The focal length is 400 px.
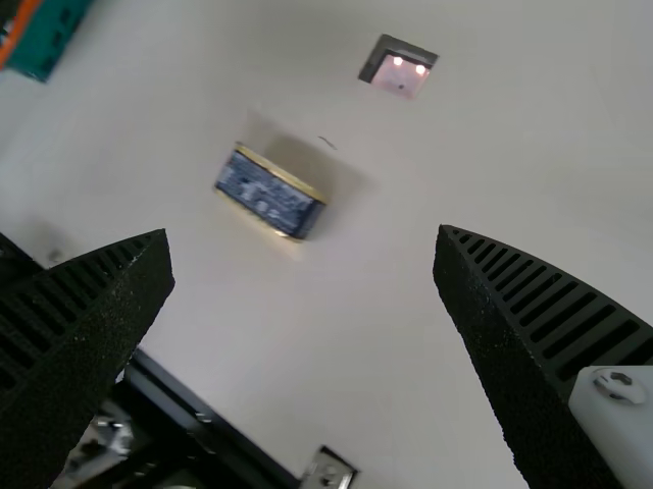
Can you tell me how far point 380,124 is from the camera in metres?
0.387

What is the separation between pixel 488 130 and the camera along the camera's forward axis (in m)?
0.359

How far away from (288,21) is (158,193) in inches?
9.20

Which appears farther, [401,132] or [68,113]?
[68,113]

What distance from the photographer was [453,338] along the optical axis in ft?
1.132

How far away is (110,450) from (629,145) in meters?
0.571

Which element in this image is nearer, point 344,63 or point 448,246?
point 448,246

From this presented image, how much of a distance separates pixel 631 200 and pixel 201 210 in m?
0.395

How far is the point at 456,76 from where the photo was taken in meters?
0.373

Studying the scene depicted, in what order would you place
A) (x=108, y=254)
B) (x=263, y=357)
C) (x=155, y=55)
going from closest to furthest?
(x=108, y=254) < (x=263, y=357) < (x=155, y=55)

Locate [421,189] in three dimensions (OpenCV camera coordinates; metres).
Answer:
(0.087, -0.050, 0.368)

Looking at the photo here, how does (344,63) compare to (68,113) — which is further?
(68,113)

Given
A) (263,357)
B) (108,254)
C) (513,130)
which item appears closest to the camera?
(108,254)

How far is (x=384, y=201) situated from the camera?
37.6 centimetres

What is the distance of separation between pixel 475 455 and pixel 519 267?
0.304 m

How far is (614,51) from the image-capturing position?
33.9 centimetres

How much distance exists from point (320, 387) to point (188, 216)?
22.4 cm

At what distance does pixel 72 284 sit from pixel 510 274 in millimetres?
97

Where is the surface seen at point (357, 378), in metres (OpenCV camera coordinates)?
(0.027, 0.122, 0.363)

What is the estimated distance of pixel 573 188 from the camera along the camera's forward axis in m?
0.335

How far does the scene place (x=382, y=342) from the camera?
1.184 feet

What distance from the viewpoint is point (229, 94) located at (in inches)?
17.13

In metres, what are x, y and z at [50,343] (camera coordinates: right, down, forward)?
(-0.050, 0.018, 0.072)
